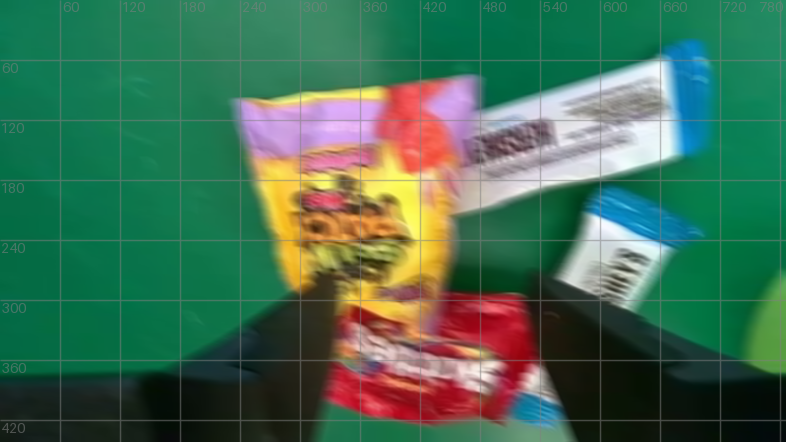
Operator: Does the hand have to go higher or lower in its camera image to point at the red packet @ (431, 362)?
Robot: Down
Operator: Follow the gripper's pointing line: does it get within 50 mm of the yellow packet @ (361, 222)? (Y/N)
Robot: Y
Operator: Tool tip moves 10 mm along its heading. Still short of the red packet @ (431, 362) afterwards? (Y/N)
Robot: Y
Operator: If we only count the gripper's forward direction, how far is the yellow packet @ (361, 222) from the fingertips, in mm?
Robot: 18 mm
